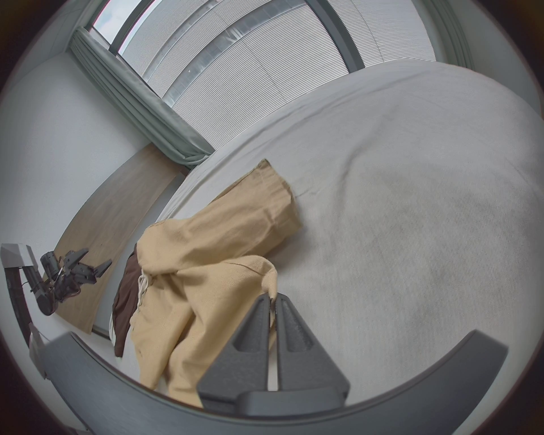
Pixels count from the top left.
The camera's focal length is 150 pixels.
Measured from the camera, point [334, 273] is 10cm away.
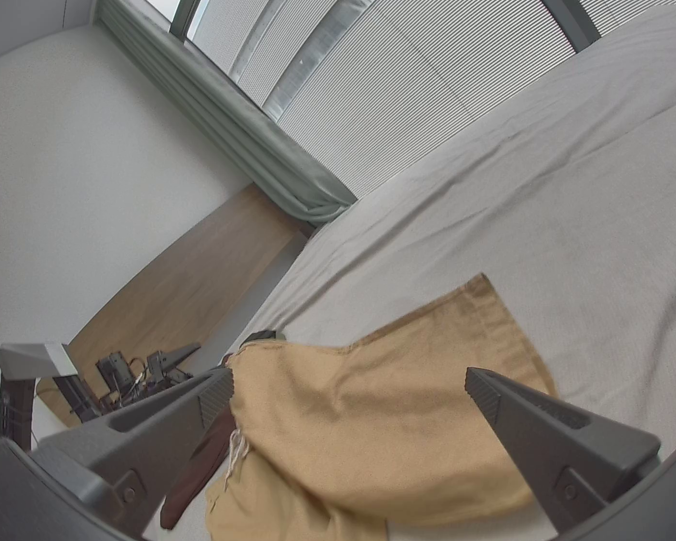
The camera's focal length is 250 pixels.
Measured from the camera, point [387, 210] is 74cm away.
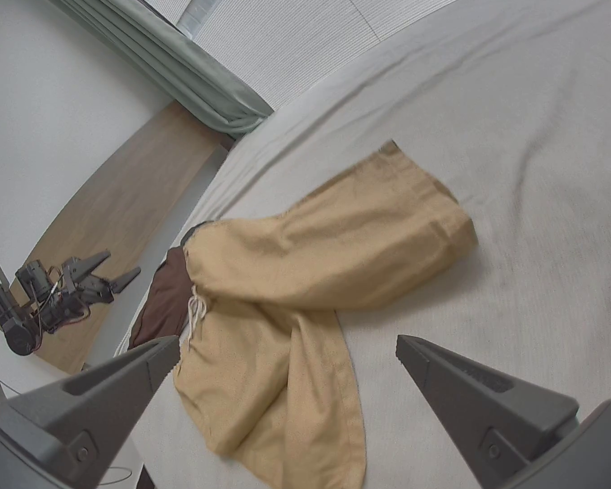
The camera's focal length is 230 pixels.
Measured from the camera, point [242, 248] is 37cm away.
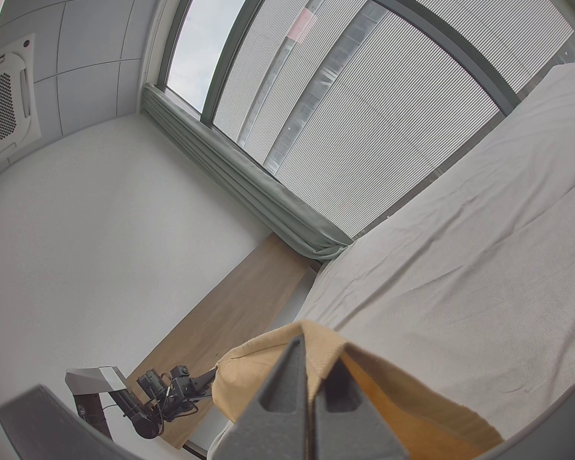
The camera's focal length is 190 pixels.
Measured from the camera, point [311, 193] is 137cm away.
